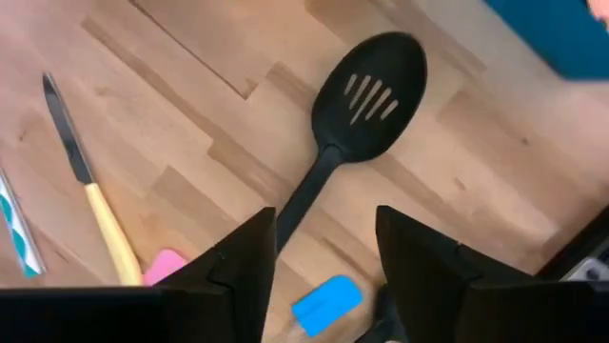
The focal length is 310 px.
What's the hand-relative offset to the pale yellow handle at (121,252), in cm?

Left: 17.1 centimetres, down: 11.0 centimetres, forward: 13.3 centimetres

